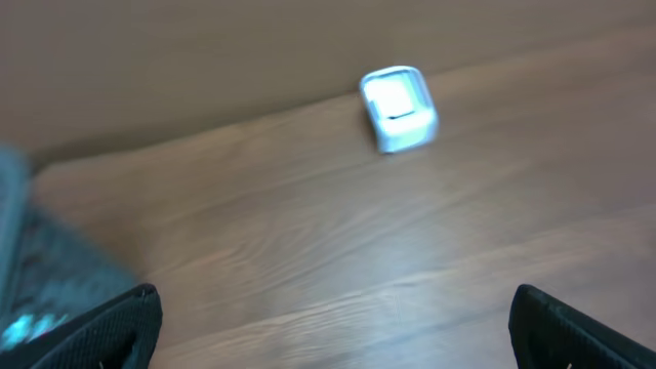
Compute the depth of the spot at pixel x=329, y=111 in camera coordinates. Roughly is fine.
658mm.
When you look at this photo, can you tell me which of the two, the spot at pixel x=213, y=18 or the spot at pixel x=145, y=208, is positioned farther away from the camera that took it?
The spot at pixel x=145, y=208.
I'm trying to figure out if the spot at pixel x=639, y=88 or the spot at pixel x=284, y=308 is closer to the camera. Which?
The spot at pixel x=284, y=308.
